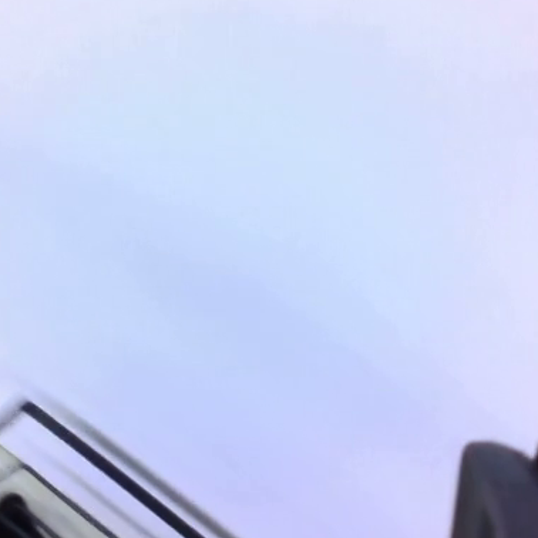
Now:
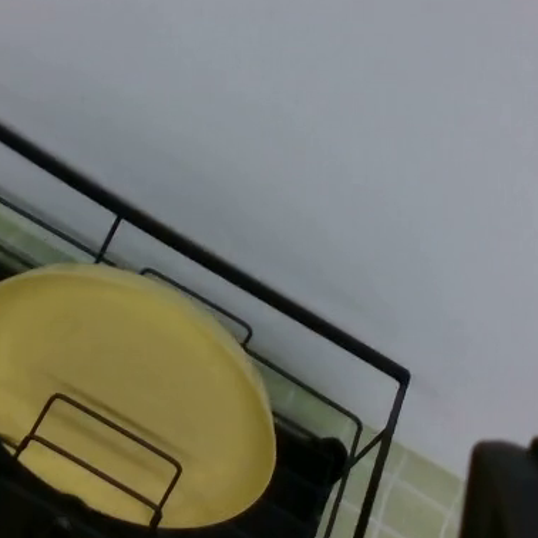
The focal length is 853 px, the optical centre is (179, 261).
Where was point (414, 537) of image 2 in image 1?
out of view
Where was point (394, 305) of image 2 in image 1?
out of view
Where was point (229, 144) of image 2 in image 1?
[401, 532]
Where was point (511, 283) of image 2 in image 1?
out of view
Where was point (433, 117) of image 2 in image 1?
out of view
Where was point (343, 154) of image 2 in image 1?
out of view
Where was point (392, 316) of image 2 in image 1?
out of view
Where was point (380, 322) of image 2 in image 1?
out of view
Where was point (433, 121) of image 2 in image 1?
out of view
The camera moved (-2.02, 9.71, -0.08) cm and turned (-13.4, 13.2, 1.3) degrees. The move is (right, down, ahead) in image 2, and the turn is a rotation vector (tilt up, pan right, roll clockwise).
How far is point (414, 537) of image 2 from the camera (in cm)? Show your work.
Match in image 1: out of view, so can't triangulate
Estimated depth ≈ 61.3 cm
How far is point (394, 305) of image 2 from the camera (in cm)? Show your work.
Match in image 1: out of view, so can't triangulate
Estimated depth ≈ 52.4 cm
